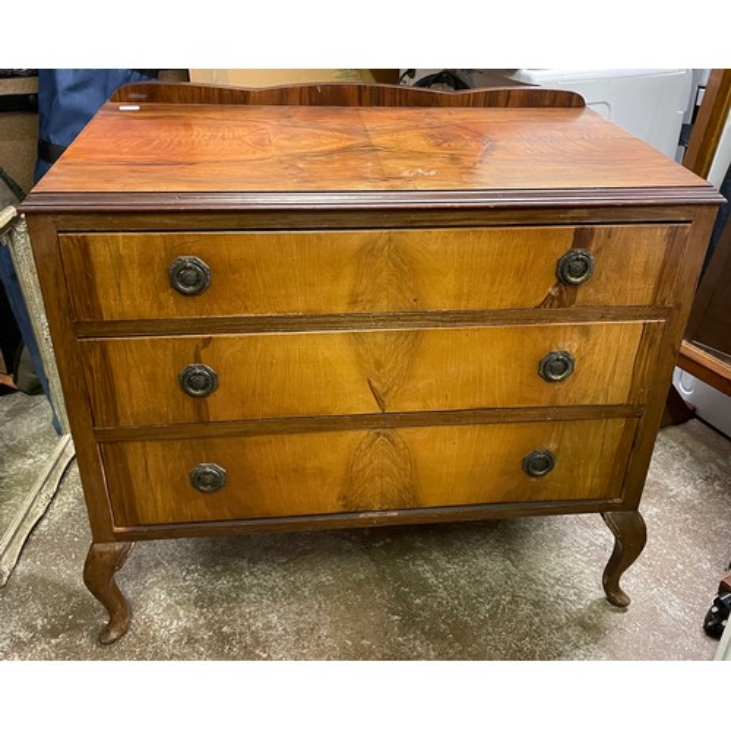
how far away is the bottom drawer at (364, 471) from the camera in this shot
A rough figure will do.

about 1.7 m

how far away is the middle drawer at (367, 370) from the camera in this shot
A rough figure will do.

about 1.6 m

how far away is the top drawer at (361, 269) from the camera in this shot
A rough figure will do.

about 1.5 m

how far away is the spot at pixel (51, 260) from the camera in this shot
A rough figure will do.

about 1.5 m

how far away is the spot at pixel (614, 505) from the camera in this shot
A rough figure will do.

about 1.8 m

